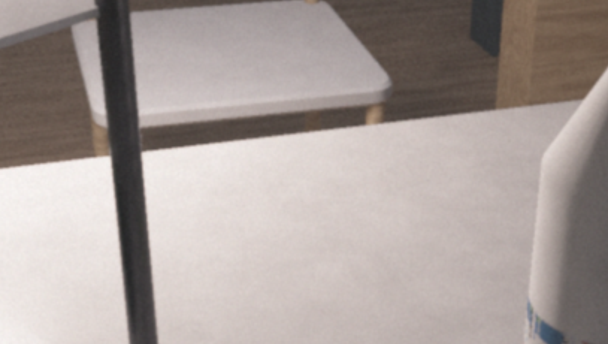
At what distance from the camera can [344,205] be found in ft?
3.429

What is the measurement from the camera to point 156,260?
0.963 meters

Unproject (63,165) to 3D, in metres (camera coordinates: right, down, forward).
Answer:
(-0.221, -0.006, 1.120)

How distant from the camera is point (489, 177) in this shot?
1093 millimetres

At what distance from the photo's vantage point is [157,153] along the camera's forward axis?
1142 mm

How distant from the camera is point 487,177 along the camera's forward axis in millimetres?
1093

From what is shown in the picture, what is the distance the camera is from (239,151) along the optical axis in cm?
114.4

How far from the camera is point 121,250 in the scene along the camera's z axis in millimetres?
734

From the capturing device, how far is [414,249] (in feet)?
3.203

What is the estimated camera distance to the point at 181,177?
1097 millimetres
